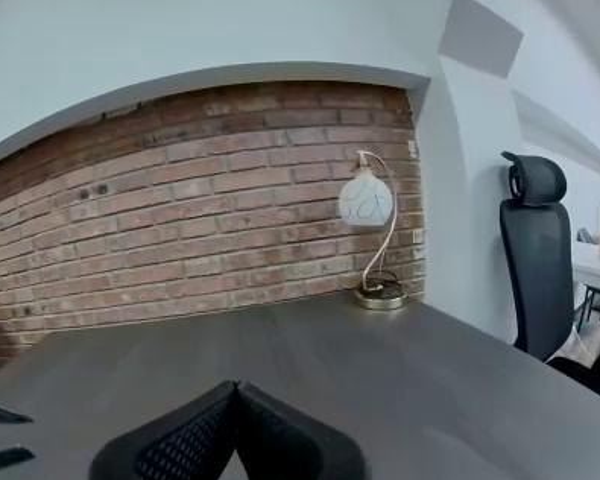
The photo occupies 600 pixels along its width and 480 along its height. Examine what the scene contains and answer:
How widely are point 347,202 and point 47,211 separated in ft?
2.985

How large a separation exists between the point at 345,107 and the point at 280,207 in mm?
398

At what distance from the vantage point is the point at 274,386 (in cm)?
31.5

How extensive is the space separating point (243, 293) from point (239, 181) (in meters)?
0.336

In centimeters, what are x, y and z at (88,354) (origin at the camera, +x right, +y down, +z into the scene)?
(-51.2, 27.5, 36.3)

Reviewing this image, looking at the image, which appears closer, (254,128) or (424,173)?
(254,128)

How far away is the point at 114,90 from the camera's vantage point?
0.418 meters

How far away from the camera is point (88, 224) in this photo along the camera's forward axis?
51.6 cm

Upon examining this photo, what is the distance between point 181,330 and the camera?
0.516 m

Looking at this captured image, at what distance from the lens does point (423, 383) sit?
0.301 metres

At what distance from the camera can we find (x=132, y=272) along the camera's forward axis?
0.563 meters

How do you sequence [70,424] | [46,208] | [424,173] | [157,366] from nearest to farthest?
[70,424] < [157,366] < [46,208] < [424,173]

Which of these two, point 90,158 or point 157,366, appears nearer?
point 157,366

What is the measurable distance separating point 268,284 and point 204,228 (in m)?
0.257

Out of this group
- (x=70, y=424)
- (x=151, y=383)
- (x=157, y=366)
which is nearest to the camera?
(x=70, y=424)

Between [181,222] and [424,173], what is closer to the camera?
[181,222]

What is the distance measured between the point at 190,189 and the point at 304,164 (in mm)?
344

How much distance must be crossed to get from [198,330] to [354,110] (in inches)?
32.44

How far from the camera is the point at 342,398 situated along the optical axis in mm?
285

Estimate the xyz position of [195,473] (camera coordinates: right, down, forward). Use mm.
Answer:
(-34, 87, 52)

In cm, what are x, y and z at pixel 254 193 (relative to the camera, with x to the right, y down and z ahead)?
(-12.9, -13.7, 65.9)

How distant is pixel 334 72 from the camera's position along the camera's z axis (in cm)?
61.4

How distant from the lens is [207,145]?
2.014 feet
